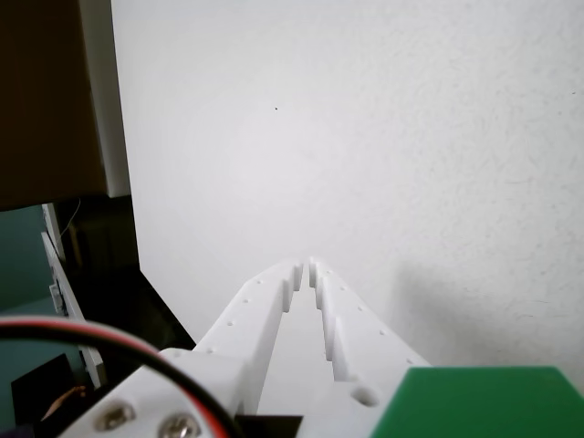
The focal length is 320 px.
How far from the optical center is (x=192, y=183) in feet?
0.91

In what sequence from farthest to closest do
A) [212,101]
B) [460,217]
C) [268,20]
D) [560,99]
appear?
[212,101] > [268,20] > [460,217] > [560,99]

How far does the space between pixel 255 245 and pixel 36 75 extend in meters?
0.64

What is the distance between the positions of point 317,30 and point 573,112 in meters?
0.11

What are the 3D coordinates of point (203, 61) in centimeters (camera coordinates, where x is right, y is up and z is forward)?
(-6.0, 11.1, 21.8)

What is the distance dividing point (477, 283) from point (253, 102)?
151 mm

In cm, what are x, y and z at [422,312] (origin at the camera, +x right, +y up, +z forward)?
(5.8, -4.0, 14.1)

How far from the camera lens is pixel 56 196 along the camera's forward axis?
0.68 metres

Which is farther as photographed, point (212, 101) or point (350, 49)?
point (212, 101)

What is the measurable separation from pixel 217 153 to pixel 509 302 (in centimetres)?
19.5

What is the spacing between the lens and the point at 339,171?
0.513 feet

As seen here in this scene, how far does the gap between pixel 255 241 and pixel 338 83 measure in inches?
4.78

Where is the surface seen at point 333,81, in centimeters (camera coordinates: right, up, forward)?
(2.0, 6.5, 14.6)

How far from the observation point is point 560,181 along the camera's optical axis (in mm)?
94

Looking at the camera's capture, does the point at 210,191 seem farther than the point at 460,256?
Yes

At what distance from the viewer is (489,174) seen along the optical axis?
108 millimetres

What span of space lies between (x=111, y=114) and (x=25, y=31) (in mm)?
190

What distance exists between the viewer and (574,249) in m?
0.10

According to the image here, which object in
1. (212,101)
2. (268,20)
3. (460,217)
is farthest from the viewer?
(212,101)

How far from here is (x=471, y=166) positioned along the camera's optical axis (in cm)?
11.2

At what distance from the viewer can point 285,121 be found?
176 millimetres

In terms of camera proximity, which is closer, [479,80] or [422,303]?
[479,80]

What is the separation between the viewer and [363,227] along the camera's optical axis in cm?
15.4
